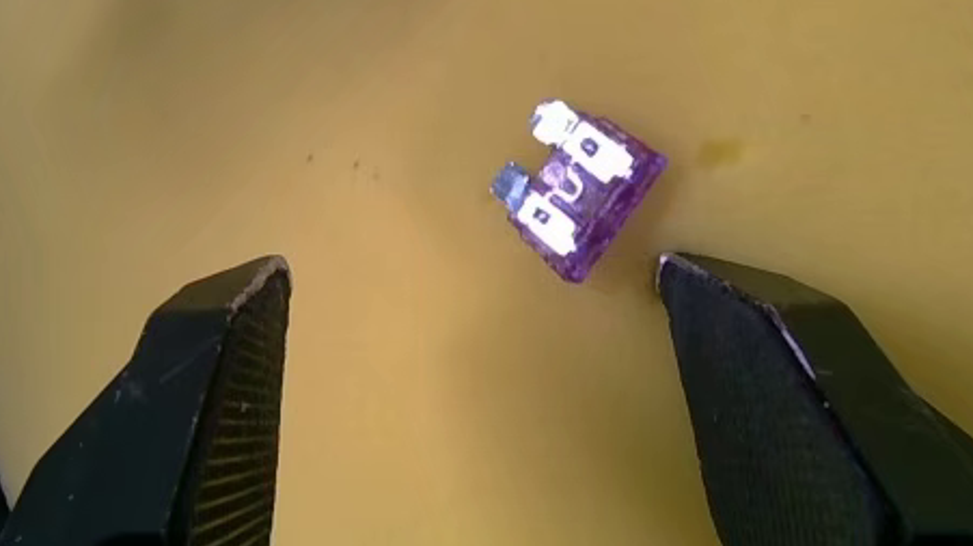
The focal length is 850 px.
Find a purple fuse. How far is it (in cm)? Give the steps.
Location: (577, 206)
Edge pixels: (530, 244), (610, 124)
Size in pixels = √((610 − 530)² + (244 − 124)²) = 144 px
Real size ≈ 1.8 cm
Depth = focal length × real size ÷ size in pixels = 850 × 1.8 ÷ 144 = 10.6 cm
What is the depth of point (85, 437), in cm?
6.6
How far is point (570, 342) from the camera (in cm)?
10.5
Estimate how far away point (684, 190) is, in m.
0.099
